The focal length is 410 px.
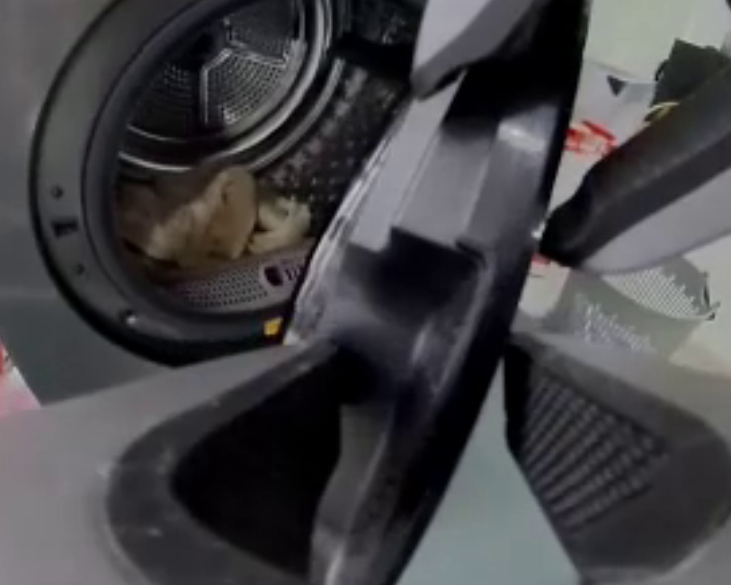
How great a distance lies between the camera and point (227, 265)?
0.460 m

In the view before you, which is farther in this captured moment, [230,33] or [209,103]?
[209,103]

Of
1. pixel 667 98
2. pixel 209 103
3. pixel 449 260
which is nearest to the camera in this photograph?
pixel 449 260

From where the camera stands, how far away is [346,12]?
2.046 ft

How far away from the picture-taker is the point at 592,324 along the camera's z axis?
81.3cm

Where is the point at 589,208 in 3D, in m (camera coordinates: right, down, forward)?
(0.058, -0.019, 0.094)

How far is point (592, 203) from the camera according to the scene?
9.4 cm

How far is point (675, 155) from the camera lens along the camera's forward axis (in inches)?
3.11

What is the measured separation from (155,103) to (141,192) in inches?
7.32

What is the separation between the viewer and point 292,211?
64.7 cm

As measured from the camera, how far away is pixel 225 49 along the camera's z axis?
617 millimetres

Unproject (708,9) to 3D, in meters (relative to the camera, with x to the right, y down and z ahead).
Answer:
(3.968, -2.925, 2.876)

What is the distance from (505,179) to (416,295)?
0.107 ft

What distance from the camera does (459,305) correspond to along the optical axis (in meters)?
0.086

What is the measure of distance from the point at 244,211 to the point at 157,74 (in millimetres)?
371

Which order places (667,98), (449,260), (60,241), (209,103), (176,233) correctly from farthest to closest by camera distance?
(667,98) > (209,103) > (176,233) > (60,241) > (449,260)

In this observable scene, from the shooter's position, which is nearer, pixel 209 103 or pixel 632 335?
pixel 209 103

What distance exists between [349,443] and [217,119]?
2.498ft

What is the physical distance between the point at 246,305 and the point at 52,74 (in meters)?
0.305

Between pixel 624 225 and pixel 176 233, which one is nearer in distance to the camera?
pixel 624 225

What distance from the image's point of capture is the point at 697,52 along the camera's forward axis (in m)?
1.618

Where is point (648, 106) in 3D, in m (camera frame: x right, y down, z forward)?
(1.273, -0.751, 1.414)

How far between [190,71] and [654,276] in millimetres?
1101
